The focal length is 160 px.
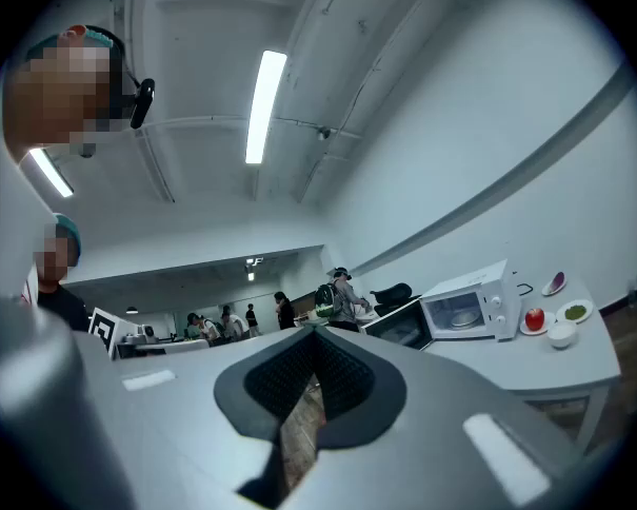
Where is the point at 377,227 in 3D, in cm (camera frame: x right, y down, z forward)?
(81.5, -38.4, 209.5)

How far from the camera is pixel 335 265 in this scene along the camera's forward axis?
2906 mm

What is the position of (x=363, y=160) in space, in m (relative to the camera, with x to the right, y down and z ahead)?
(0.651, -1.359, 2.033)

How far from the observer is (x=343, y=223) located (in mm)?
2740

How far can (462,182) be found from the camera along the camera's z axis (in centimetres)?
104.4

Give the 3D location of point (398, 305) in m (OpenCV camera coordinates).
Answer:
(0.633, 0.401, 1.155)

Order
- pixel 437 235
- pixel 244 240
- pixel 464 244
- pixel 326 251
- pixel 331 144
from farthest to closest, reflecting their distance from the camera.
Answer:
pixel 326 251, pixel 244 240, pixel 331 144, pixel 437 235, pixel 464 244

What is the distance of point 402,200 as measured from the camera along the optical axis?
5.454ft

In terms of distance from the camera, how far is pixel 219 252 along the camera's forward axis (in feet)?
7.45

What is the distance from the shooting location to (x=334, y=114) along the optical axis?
163.7cm

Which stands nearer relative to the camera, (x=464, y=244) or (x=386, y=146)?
(x=464, y=244)

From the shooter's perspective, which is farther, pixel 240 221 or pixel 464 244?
pixel 240 221

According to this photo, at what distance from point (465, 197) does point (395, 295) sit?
1093 mm

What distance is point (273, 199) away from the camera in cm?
296.5

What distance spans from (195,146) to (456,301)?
10.343ft

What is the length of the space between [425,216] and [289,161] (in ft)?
7.00

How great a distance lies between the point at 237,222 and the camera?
99.78 inches

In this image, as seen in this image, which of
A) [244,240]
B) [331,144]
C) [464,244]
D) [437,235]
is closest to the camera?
[464,244]

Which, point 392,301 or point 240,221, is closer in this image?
point 392,301

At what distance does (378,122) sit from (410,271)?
2010 millimetres

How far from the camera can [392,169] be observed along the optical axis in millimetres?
1678

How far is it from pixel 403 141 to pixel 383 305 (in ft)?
5.82

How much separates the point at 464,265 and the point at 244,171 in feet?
10.69
